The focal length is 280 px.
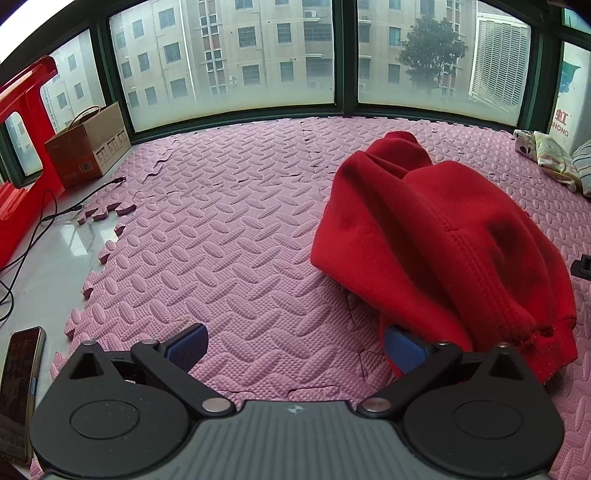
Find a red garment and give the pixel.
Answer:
(436, 236)

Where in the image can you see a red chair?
(19, 155)

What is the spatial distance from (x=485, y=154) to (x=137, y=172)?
696 millimetres

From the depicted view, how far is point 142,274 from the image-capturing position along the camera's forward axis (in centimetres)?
25.7

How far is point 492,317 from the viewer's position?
0.434ft

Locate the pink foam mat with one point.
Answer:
(229, 236)

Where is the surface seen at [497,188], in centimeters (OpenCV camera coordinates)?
(16.5, -5.9, 17.6)

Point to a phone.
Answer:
(19, 391)

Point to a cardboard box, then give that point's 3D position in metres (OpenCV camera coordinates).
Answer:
(89, 144), at (-0.453, -0.253, 0.432)

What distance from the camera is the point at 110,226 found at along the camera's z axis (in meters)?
0.342

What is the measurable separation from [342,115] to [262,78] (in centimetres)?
21.9

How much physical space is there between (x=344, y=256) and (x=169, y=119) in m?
0.694

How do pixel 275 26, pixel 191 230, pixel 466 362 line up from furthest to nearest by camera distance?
pixel 275 26 > pixel 191 230 > pixel 466 362

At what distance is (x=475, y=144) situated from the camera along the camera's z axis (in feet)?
1.556

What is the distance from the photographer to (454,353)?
0.081 m

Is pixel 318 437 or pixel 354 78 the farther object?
pixel 354 78

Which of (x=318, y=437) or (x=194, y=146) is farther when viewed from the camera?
(x=194, y=146)

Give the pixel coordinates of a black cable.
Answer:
(55, 214)

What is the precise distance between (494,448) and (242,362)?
174 millimetres

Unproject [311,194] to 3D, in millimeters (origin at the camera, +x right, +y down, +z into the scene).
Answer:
(18, -83, 336)

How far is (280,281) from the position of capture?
0.239 m

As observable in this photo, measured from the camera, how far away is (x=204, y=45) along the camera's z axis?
19.12 inches

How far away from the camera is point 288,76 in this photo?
0.565m
